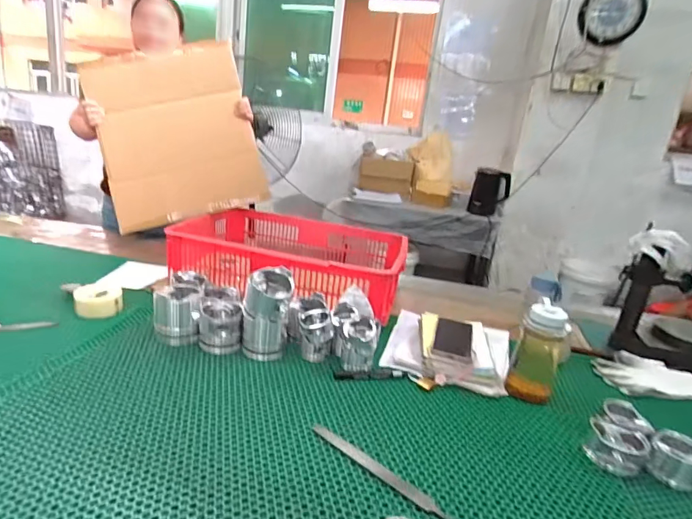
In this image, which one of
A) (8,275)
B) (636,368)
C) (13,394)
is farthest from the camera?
(8,275)

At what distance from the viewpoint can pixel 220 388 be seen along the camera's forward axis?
70.6 cm

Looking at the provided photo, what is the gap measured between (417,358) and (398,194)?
2063 millimetres

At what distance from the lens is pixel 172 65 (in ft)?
4.198

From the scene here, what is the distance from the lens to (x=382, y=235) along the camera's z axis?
50.66 inches

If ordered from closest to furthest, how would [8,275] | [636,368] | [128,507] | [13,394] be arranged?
1. [128,507]
2. [13,394]
3. [636,368]
4. [8,275]

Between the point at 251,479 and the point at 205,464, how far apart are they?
67mm

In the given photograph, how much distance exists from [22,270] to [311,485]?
45.87 inches

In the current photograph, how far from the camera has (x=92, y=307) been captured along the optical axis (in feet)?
2.824

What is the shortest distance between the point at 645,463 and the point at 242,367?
65.5 centimetres

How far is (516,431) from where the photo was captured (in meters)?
0.705

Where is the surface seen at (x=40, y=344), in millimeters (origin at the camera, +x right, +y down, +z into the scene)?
(-577, 159, 746)

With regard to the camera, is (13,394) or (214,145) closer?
(13,394)

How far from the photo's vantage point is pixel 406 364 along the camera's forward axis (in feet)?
2.761

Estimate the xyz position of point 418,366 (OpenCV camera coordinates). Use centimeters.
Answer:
(13.9, 21.1, 83.4)

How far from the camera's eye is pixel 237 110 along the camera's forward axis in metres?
1.265

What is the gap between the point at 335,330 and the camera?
0.852 m

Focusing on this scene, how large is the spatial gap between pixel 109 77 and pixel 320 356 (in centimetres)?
107.7

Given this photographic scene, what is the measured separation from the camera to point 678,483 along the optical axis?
2.074 feet

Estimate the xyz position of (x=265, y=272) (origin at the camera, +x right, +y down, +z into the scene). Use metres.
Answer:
(-0.163, 0.026, 0.822)

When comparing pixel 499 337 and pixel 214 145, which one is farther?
pixel 214 145

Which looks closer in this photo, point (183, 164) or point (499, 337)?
point (499, 337)

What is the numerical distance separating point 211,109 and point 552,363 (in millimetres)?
1120
